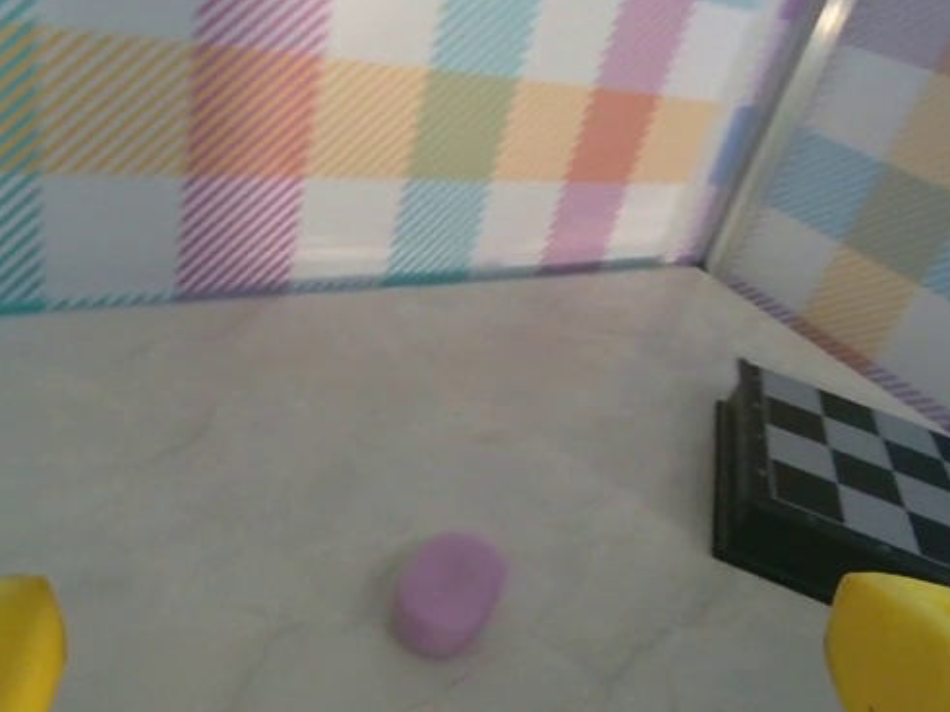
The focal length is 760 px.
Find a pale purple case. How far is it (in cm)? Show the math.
Location: (449, 593)
Edges: (415, 653), (474, 534)
Apparent size = √((474 - 415)² + (653 - 534)²) = 133 px
Real size ≈ 6.0 cm
Depth = focal length · real size / apparent size = 760 · 6.0 / 133 = 34.3 cm
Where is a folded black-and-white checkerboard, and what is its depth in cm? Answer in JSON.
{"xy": [914, 484], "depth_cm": 46.2}
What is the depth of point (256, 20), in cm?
48.1
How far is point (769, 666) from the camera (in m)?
0.37
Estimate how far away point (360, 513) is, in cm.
39.0
